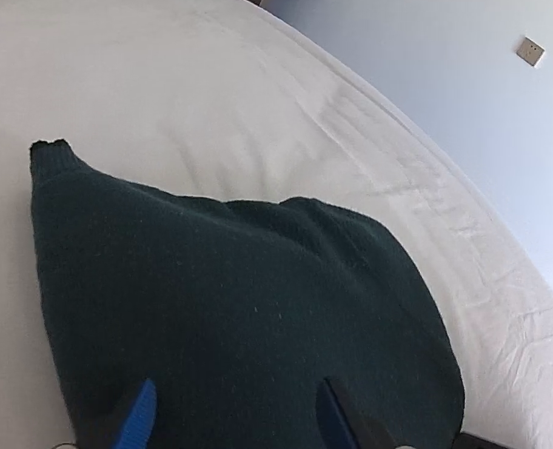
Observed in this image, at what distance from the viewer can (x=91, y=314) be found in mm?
119

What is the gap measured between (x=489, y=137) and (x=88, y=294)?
1459 millimetres

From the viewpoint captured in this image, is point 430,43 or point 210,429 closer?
point 210,429

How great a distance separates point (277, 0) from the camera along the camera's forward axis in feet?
6.332

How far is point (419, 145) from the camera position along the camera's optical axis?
1.889ft

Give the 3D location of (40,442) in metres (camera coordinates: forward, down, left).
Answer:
(0.116, 0.091, 0.101)

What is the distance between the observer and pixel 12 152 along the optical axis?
23.1 cm

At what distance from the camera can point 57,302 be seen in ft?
0.408

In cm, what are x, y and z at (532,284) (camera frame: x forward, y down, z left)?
(42.3, 6.5, -35.7)

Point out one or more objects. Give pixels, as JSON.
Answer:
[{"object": "dark green sweater", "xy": [234, 351]}]

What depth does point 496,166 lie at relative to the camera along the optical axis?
1.224 m

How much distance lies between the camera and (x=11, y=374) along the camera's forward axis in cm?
13.1

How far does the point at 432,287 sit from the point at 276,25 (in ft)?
2.639

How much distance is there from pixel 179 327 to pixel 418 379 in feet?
0.457

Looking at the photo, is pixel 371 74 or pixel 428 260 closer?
pixel 428 260

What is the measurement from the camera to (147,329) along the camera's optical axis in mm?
120

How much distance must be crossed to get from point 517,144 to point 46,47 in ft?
4.582

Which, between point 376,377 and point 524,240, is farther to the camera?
point 524,240
